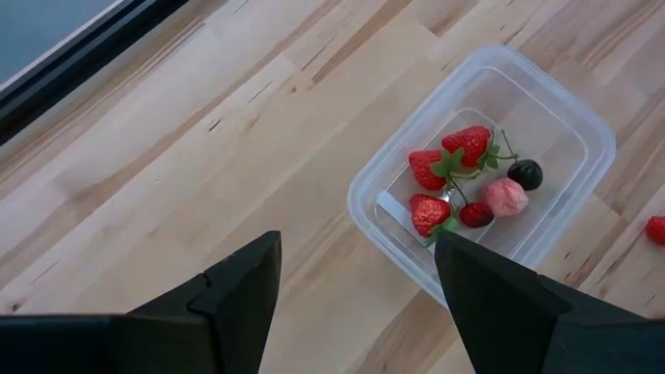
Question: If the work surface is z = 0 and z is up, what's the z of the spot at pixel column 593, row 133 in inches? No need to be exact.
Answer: Roughly 2 inches.

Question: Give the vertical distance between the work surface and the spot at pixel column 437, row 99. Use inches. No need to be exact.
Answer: Roughly 2 inches.

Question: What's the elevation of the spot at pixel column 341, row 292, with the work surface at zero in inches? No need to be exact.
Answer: Roughly 0 inches.

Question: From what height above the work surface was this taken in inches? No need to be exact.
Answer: Roughly 11 inches.

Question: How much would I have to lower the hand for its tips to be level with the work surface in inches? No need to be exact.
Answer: Roughly 6 inches.

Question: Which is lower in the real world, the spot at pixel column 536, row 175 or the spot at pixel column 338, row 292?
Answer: The spot at pixel column 338, row 292.

